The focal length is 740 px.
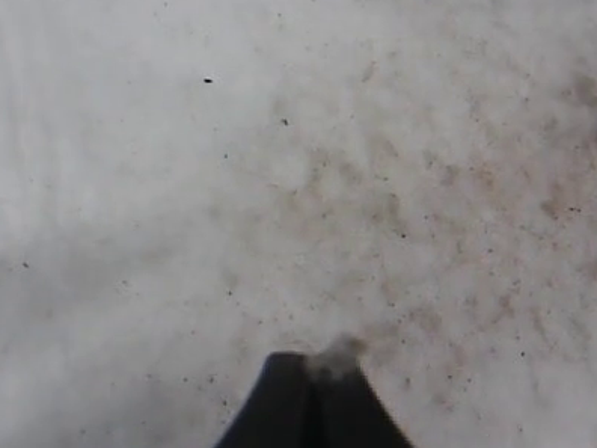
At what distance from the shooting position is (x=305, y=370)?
109mm

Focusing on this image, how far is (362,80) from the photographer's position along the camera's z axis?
0.907ft

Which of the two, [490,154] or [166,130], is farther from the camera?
[490,154]

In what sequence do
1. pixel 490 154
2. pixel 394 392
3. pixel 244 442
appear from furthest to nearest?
1. pixel 490 154
2. pixel 394 392
3. pixel 244 442

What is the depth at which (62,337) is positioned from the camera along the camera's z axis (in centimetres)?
20.9

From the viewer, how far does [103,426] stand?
20.8cm

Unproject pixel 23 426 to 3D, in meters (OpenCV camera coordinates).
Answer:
(-0.073, 0.053, 0.200)

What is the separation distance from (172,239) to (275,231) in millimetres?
35

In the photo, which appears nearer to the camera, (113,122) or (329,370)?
(329,370)

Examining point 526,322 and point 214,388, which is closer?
point 214,388

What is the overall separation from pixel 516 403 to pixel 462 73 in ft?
0.421

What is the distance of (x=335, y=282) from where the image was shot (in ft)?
0.819

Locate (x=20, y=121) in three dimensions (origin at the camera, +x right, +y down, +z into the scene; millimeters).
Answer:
(-82, -30, 219)

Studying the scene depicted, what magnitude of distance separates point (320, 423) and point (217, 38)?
0.184 meters

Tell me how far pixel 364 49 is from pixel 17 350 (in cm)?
16.2

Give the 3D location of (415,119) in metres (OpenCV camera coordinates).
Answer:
(0.044, -0.040, 0.282)

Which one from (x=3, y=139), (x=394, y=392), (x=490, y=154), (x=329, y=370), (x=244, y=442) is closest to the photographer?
(x=244, y=442)

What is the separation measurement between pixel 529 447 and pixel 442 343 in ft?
0.157

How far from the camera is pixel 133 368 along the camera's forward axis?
21.5cm

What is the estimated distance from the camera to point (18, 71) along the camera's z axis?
22.3cm

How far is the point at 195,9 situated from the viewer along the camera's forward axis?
254mm

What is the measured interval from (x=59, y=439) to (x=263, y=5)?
0.159 m

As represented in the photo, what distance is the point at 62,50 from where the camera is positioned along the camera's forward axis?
0.755ft
